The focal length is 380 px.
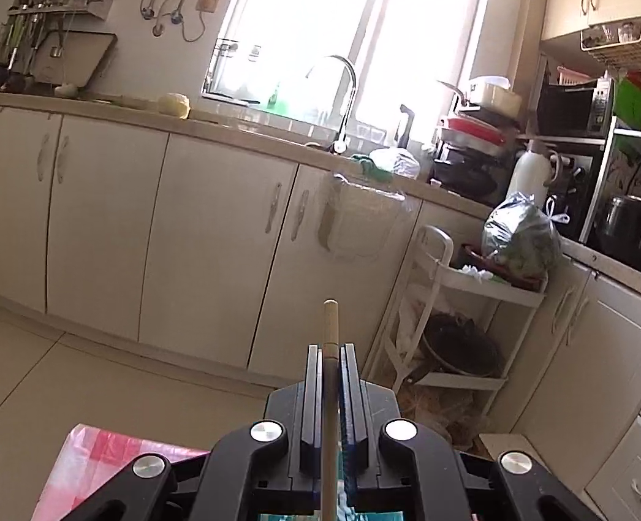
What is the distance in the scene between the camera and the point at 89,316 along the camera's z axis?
107.1 centimetres

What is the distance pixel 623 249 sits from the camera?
2.817 feet

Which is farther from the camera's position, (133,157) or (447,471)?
(133,157)

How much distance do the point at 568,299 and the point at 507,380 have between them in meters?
0.323

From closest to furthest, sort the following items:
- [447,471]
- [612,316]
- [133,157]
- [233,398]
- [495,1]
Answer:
[447,471] → [612,316] → [133,157] → [233,398] → [495,1]

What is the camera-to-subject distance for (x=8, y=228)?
3.085 ft

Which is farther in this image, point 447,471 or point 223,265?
point 223,265

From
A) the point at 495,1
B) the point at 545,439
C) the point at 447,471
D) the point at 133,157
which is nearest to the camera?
the point at 447,471

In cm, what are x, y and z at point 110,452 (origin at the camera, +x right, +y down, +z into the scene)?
(-23.9, 21.7, 33.9)

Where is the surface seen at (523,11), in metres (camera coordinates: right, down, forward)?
(0.977, -1.205, 1.335)

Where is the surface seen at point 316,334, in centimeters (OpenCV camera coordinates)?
(-1.2, 23.1, 115.4)

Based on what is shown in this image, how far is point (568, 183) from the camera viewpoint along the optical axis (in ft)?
3.551

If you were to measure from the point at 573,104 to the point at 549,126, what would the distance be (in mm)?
157

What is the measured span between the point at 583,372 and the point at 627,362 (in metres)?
0.137

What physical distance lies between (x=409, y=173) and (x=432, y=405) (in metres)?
0.708

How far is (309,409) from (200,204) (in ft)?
3.246

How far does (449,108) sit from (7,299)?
78.00 inches

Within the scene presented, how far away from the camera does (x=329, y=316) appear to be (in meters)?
0.143

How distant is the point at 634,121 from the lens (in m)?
0.894

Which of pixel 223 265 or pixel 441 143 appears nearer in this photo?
pixel 223 265

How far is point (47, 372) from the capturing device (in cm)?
89.5

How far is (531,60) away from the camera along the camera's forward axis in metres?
1.373

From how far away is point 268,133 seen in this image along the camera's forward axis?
1.390m
